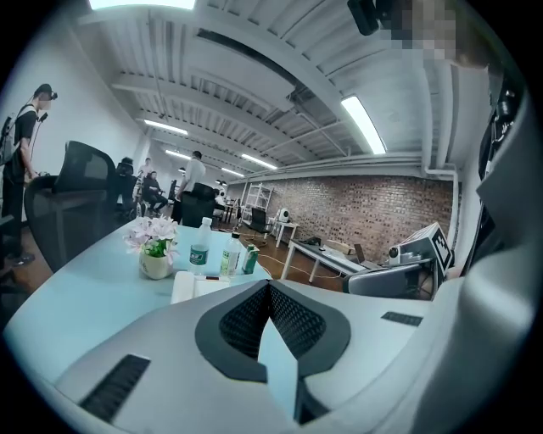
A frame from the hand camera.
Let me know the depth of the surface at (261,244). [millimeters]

3495 mm.

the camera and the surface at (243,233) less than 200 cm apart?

No.

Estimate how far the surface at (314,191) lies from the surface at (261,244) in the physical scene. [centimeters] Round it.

225 cm.

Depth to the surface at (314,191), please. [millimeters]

3796 mm.

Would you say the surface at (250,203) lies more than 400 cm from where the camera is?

Yes.

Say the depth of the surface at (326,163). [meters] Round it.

3.14 m.

